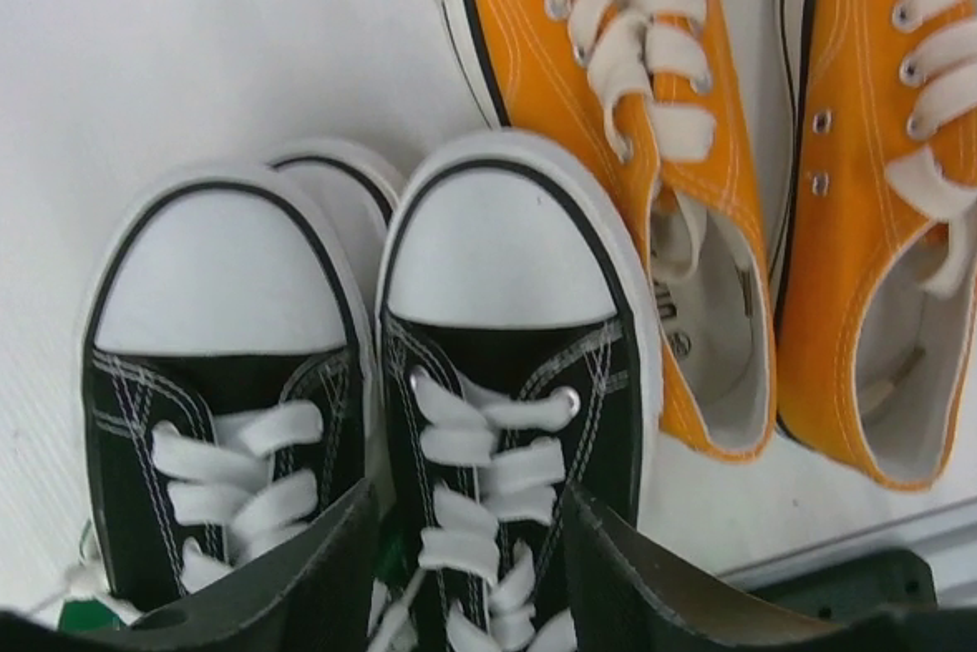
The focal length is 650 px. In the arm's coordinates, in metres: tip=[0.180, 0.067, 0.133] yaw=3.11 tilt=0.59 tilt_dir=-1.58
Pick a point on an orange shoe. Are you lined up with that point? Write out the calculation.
Orange shoe: at (899, 206)
Spot straight below the gripper: (469, 443)
Offset right in the picture ~ 0.128 m
Offset up in the picture ~ 0.062 m
Picture right, in the arm's axes = (cos(yaw), sin(yaw)) = (cos(3.11), sin(3.11)) = (-1.000, 0.032)
Picture up, in the arm's axes = (-sin(yaw), cos(yaw)) = (-0.032, -1.000)
Move = offset right * picture right + offset up * picture up = 0.128 * (-1.000, 0.032) + 0.062 * (-0.032, -1.000) = (-0.130, -0.058) m
New position = tip + move = (0.180, 0.067) + (-0.130, -0.058) = (0.050, 0.009) m
Length of the move = sqrt((-0.130)**2 + (-0.058)**2) = 0.142 m
Lined up (within 0.02 m)? 0.142 >= 0.02, so no
